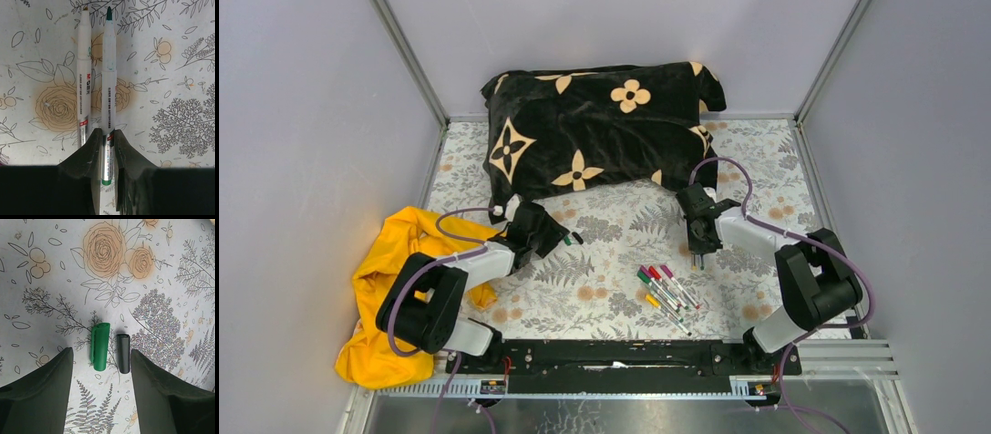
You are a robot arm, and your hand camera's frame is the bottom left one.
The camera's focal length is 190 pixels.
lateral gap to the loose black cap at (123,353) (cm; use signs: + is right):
1.8
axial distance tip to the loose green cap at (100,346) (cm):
0.8
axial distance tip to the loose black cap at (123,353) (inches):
0.6
